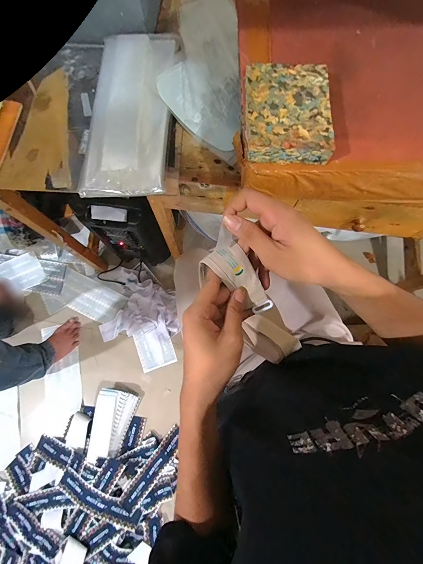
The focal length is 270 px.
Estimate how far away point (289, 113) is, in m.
0.342
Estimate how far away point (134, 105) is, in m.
0.504
